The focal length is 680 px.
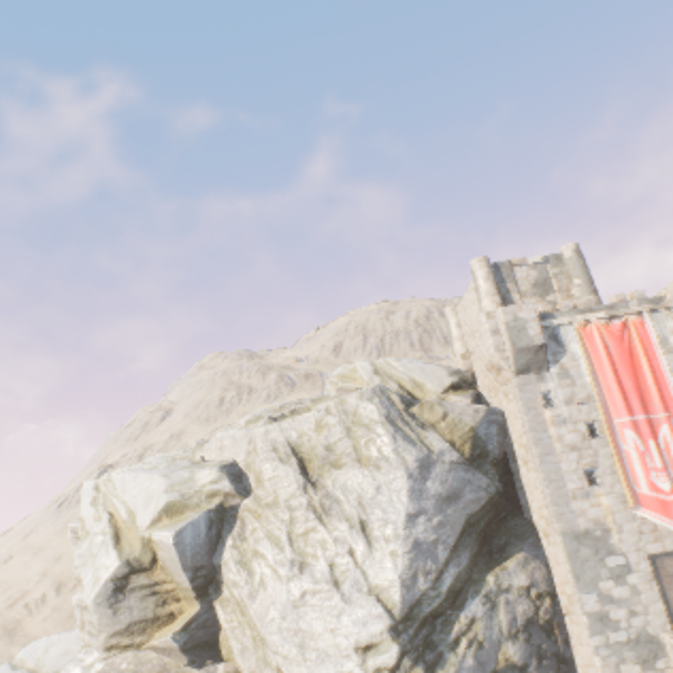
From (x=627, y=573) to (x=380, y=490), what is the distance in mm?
9581

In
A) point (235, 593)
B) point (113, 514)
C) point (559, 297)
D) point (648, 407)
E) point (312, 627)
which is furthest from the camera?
point (559, 297)

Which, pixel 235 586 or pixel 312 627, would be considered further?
pixel 235 586

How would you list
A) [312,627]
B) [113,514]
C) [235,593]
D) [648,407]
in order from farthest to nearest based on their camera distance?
[113,514] → [648,407] → [235,593] → [312,627]

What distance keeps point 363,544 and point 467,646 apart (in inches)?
205

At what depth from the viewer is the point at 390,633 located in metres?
23.9

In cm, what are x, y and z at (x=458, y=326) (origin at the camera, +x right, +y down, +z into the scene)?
(694, -24, 4150)

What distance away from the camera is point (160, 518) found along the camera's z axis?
28626 millimetres

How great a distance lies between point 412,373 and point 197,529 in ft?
41.0

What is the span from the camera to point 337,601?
976 inches

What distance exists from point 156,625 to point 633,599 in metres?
19.1

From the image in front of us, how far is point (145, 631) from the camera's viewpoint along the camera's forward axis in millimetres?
27918

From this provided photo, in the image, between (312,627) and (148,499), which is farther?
(148,499)

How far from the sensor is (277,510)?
1105 inches

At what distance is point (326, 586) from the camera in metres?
25.2

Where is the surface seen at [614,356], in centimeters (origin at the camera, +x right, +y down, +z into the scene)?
(1121, 109, 2969)

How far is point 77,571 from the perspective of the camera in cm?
2953

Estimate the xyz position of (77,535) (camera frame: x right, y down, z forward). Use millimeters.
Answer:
(-13613, 10570, 33492)

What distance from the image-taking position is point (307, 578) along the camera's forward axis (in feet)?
84.2

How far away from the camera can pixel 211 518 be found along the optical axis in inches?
1119

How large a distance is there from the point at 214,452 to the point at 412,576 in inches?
461

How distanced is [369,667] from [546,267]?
2279 centimetres

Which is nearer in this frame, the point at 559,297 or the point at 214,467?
the point at 214,467
